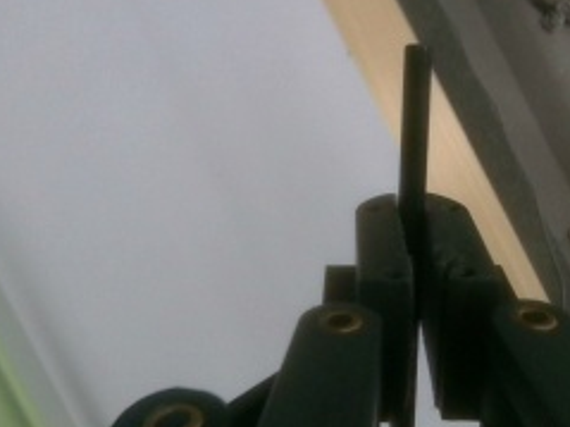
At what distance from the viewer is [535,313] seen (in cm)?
6.7

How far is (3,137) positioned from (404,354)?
0.20 meters

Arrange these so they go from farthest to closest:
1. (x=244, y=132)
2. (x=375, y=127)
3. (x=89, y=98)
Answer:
(x=375, y=127) > (x=244, y=132) > (x=89, y=98)

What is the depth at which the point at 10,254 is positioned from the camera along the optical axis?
214 mm

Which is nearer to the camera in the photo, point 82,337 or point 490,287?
point 490,287

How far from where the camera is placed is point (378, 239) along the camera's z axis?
8.8 centimetres

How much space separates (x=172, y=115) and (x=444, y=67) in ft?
4.23

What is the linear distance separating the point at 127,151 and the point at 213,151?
0.04 metres

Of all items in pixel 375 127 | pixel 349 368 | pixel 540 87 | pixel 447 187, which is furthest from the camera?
pixel 540 87

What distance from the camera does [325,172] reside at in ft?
0.97

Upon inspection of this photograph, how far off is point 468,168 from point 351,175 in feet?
0.43

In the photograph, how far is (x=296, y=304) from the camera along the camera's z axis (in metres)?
0.27

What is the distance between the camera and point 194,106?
0.883 feet

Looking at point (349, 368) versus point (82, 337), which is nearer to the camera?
point (349, 368)

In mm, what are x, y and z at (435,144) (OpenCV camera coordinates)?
(111, -51, 370)

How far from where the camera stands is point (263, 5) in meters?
0.31

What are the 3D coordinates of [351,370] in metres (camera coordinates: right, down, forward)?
(0.008, 0.019, 0.061)

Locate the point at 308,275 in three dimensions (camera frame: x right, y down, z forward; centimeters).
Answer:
(1.3, 3.2, 27.3)

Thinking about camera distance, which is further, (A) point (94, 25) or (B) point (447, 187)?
(B) point (447, 187)

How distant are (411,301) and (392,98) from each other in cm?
30.0

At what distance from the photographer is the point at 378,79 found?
35.4 cm

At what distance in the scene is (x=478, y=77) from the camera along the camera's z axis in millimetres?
1456

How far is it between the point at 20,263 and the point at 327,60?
20.1 cm
